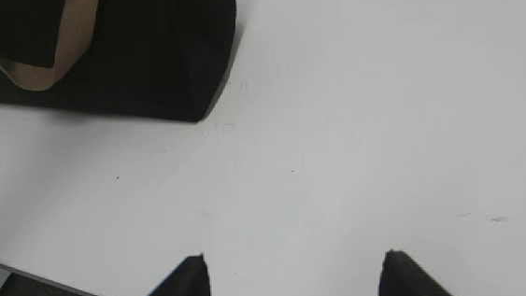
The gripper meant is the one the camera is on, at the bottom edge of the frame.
Estimate the camera's range to the bag at (141, 54).
389 mm

Must the jaws be moved left so they line up with the bag at (141, 54)?
yes

